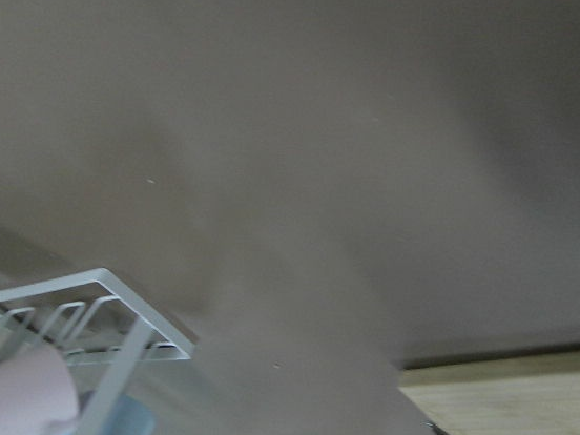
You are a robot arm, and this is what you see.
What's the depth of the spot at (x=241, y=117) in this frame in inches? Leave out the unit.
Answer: 11
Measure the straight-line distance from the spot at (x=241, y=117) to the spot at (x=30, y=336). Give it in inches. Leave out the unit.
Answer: 18
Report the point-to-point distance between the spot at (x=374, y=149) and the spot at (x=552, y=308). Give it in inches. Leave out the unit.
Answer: 6
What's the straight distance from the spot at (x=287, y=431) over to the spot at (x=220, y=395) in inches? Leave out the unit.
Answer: 4
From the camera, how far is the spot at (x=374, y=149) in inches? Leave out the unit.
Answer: 10
